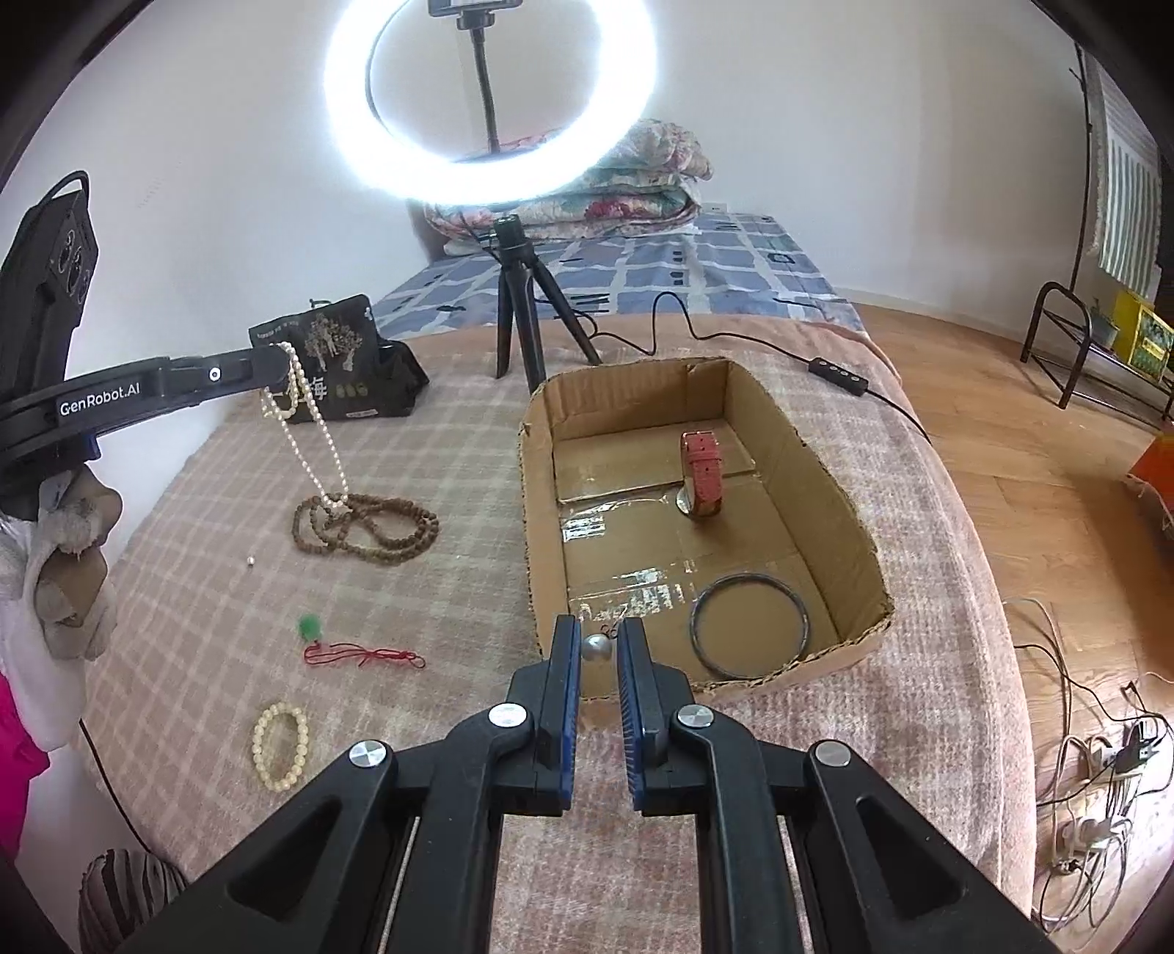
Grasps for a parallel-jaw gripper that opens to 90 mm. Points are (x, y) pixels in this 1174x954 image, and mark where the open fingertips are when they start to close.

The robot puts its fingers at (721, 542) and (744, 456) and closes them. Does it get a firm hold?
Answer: No

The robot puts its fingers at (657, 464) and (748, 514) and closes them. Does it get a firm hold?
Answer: Yes

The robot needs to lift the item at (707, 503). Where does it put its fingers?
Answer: [[671, 490], [732, 484]]

